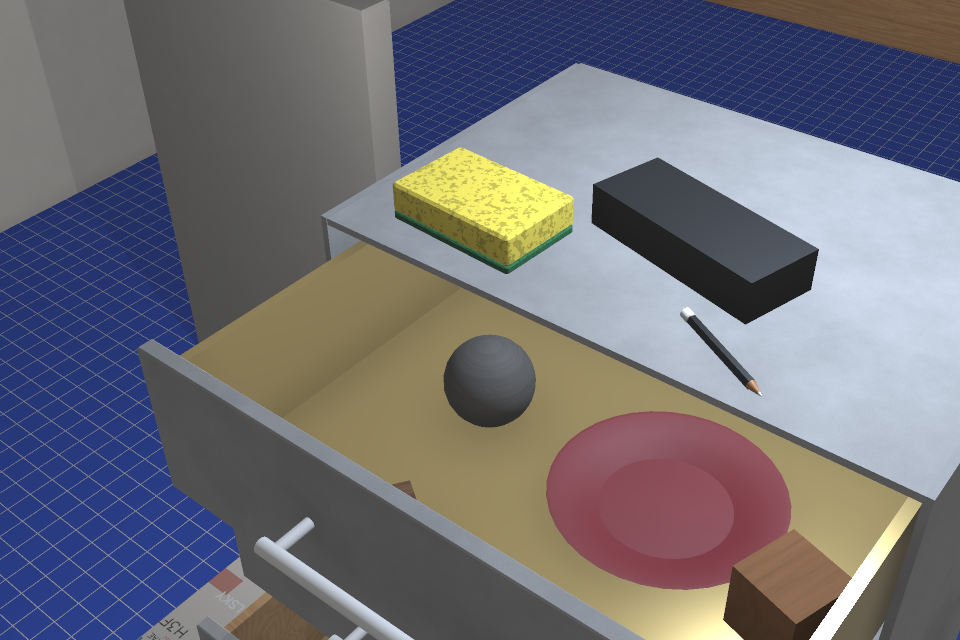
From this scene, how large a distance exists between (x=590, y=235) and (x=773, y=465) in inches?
7.88

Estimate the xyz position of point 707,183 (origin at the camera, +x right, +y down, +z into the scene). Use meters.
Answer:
(0.169, -0.101, 0.839)

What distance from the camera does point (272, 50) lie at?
2.073 metres

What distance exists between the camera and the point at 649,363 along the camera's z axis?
0.676 metres

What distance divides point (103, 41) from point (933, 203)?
3.033m

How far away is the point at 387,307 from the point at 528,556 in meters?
0.251

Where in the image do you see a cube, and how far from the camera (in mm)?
[783,590], 641 mm

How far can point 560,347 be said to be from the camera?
35.29 inches

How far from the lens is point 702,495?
0.762 m

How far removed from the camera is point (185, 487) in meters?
0.772

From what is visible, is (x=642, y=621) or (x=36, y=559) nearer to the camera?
(x=642, y=621)

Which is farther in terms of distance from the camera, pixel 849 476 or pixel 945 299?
pixel 849 476

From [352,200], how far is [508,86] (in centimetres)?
328.3

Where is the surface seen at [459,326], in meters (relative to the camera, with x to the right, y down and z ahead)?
(-0.017, 0.005, 0.920)

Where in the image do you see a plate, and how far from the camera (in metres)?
(666, 499), 0.760 metres

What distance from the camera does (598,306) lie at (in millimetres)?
722

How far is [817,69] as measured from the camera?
4080 millimetres

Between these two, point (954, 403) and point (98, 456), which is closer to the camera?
point (954, 403)

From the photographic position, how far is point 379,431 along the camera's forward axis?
0.824 meters
